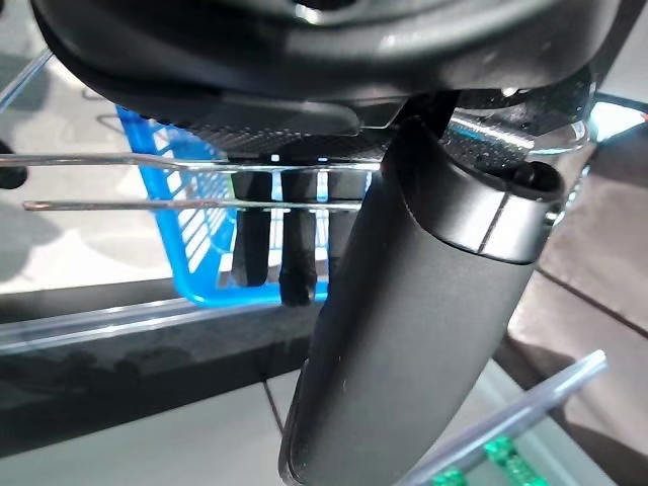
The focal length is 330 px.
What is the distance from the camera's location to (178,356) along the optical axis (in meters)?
0.681

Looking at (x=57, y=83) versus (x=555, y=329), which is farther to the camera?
(x=555, y=329)

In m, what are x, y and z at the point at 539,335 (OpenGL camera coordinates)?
(0.771, -0.361, -1.209)

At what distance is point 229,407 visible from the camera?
2.665 ft

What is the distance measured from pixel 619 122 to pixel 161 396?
1416 mm

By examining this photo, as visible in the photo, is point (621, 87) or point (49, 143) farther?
point (621, 87)

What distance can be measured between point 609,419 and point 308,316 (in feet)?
3.607

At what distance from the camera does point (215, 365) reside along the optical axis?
0.746m

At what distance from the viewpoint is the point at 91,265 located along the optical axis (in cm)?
64.2

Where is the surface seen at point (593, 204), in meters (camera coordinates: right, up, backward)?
(0.849, 0.112, -1.050)

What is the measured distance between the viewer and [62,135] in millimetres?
508

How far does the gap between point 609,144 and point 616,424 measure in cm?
90.8

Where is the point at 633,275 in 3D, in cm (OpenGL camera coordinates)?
(89.8, -11.1, -96.2)

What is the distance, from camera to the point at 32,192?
1.746 ft

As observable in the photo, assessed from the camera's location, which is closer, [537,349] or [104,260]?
[104,260]

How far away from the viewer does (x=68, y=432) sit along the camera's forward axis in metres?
0.652

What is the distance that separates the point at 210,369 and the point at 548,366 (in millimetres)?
1172

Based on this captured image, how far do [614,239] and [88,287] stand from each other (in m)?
1.416

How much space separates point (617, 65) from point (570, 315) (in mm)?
800

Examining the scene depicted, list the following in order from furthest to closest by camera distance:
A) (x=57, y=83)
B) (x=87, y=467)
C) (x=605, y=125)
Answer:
(x=605, y=125), (x=87, y=467), (x=57, y=83)

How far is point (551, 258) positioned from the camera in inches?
43.46

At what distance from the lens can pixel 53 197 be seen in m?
0.549

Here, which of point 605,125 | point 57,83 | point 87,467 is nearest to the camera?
point 57,83
